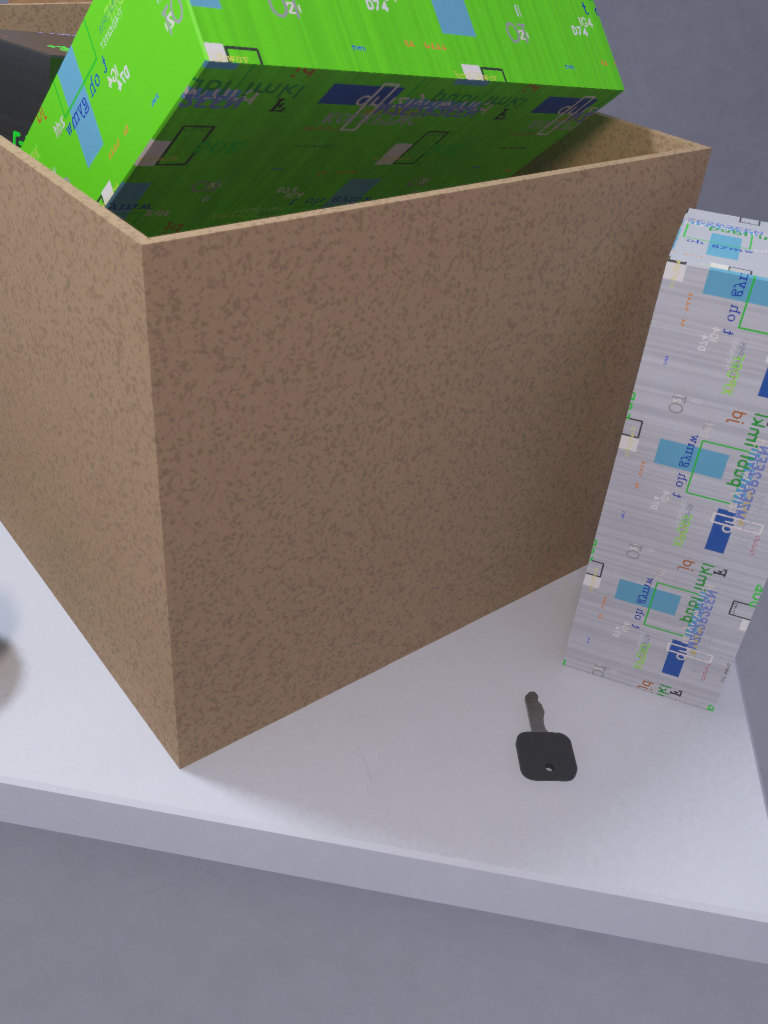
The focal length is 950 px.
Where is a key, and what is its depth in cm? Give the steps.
Position in the image: (544, 748)
Edge pixels: (516, 742), (561, 733)
Apparent size = sqrt((561 - 516)**2 + (742 - 733)**2) = 46 px
Actual size ~ 2.1 cm
Distance from the camera = focal length * actual size / apparent size = 950 * 2.1 / 46 = 43.4 cm
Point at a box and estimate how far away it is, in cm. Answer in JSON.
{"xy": [687, 478], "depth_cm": 37.8}
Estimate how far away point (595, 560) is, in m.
0.414
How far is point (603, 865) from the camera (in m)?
0.365
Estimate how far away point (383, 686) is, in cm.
43.3
